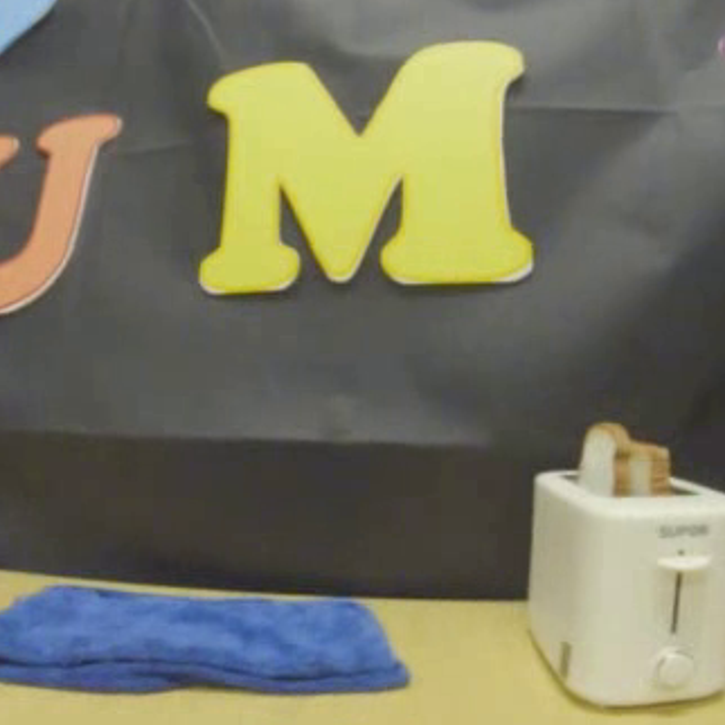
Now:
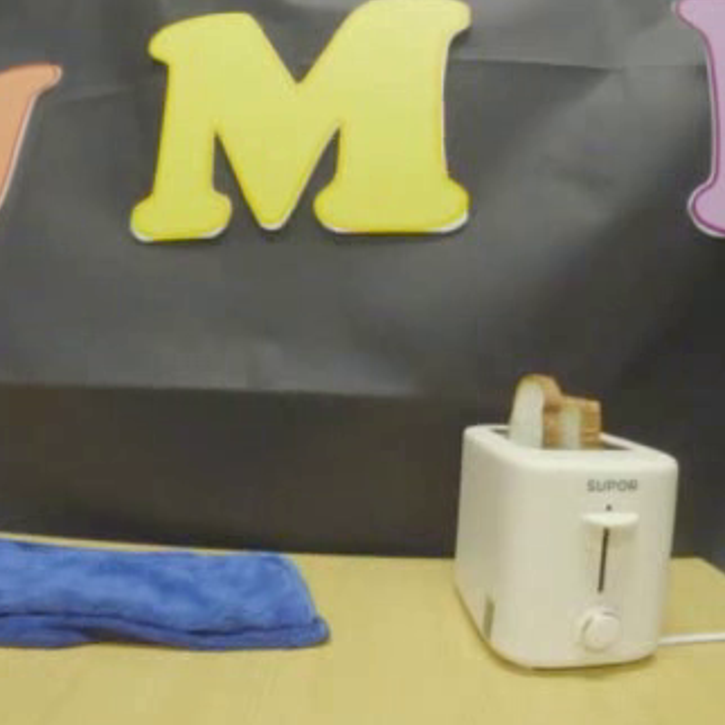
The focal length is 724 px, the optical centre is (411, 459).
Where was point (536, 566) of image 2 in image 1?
[611, 609]
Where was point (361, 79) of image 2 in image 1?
[420, 130]
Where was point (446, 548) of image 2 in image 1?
[519, 591]
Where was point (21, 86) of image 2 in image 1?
[81, 137]
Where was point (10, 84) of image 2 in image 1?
[70, 134]
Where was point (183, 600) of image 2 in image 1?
[265, 646]
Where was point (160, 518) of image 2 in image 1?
[239, 564]
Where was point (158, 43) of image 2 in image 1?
[217, 94]
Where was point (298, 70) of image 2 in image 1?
[358, 121]
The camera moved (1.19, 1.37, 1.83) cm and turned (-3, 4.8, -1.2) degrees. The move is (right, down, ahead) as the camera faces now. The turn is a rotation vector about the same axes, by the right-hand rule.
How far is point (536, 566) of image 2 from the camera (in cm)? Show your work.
Match in image 1: (611, 609)
Lens distortion: too large to triangulate
Estimated depth ≈ 45.5 cm
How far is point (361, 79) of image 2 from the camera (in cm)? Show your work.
Match in image 1: (420, 130)
Lens distortion: too large to triangulate
Estimated depth ≈ 64.6 cm
